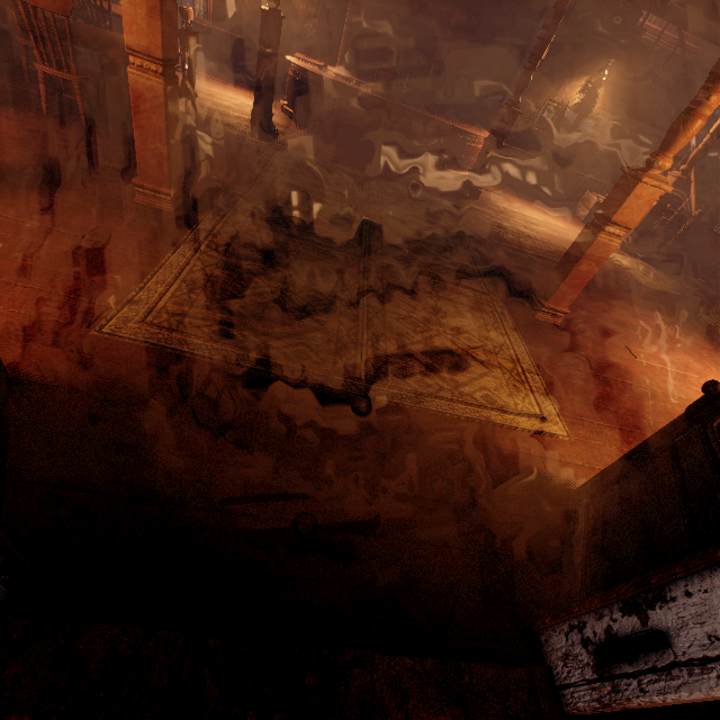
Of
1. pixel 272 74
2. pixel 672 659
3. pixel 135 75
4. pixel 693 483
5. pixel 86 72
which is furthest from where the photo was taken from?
pixel 272 74

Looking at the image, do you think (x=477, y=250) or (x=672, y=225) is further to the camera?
(x=672, y=225)

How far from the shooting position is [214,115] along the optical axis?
6.48m

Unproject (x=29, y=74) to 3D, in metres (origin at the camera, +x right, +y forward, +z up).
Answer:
(-4.41, 4.81, 3.81)

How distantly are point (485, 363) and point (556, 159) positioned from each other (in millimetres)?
9372

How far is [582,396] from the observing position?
3387 mm

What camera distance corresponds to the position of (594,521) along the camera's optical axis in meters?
2.01

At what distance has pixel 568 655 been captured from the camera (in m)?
1.57

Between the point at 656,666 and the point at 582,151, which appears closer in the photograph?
the point at 656,666

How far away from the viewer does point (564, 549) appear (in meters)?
2.11

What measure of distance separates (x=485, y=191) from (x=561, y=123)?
2.94 meters

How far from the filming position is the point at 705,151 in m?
7.12

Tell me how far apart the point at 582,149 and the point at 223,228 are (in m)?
10.3

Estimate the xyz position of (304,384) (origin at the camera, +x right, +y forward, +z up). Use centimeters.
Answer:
(-38, 245, -16)

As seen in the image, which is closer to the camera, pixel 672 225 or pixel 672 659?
pixel 672 659

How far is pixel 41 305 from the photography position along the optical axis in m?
2.28

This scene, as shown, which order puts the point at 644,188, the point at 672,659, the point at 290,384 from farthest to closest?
the point at 644,188
the point at 290,384
the point at 672,659

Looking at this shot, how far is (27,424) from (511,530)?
2620 millimetres

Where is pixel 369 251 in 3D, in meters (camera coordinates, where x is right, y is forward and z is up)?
(0.11, 4.21, 1.27)

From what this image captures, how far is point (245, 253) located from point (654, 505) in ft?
11.2

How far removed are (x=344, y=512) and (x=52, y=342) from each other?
196 cm

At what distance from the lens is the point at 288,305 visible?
9.89ft

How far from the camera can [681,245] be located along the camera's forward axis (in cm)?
891
